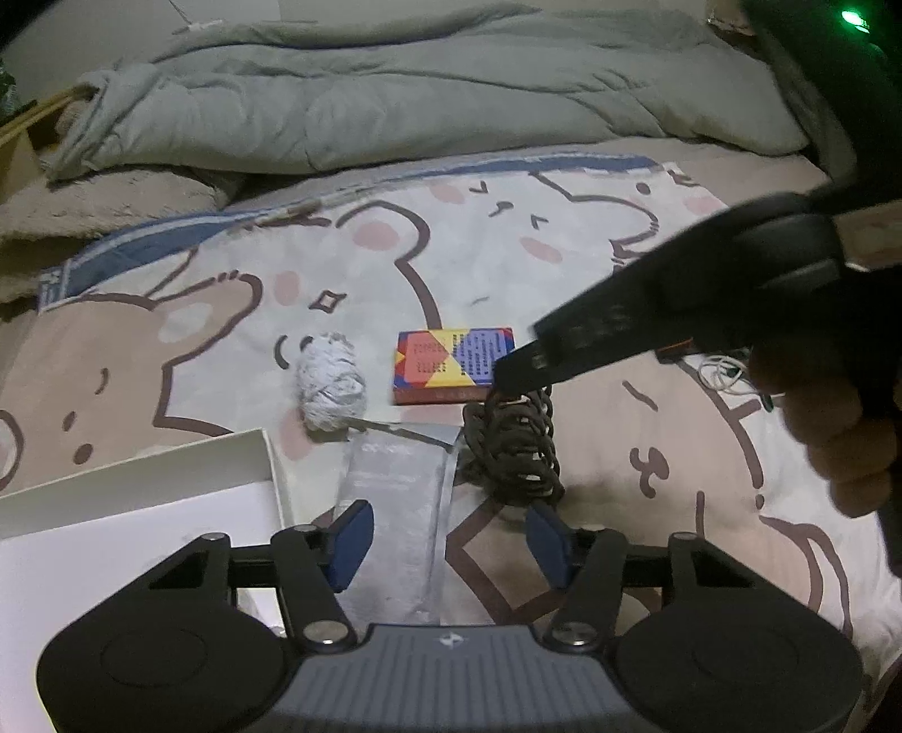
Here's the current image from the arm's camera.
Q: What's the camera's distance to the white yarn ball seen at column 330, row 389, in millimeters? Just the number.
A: 271
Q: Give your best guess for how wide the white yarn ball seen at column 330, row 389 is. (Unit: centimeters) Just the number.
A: 4.8
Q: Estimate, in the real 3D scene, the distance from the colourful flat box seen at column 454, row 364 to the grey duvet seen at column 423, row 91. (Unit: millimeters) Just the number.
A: 539
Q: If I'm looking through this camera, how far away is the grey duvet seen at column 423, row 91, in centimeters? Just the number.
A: 53.3
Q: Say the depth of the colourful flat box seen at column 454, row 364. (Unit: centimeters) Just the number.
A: 30.2
